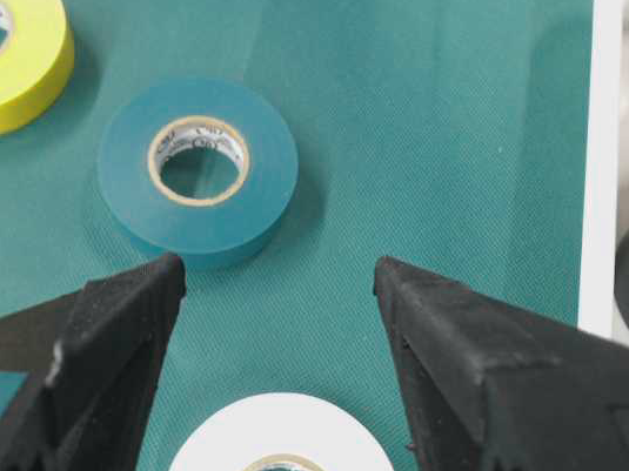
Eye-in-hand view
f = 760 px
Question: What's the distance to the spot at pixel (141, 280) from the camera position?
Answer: Depth: 12.9 centimetres.

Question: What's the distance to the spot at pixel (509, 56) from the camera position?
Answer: Depth: 33.0 centimetres.

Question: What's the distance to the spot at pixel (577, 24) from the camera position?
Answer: Depth: 34.1 centimetres.

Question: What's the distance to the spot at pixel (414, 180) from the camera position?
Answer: Depth: 30.1 centimetres.

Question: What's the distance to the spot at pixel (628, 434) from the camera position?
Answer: Depth: 8.0 centimetres.

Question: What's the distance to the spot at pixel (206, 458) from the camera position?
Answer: Depth: 23.4 centimetres.

